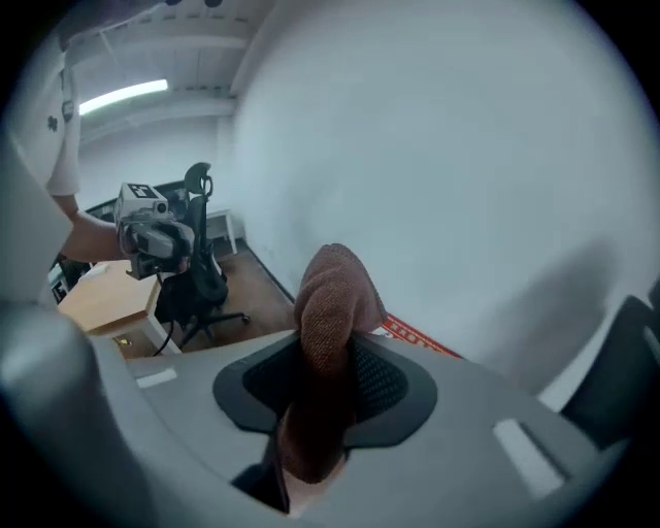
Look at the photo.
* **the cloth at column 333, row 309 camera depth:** 10 centimetres
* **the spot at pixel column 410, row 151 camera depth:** 34 centimetres
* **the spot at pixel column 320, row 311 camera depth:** 10 centimetres
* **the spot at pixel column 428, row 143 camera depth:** 30 centimetres
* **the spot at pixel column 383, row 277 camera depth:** 53 centimetres
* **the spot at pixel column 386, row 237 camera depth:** 48 centimetres
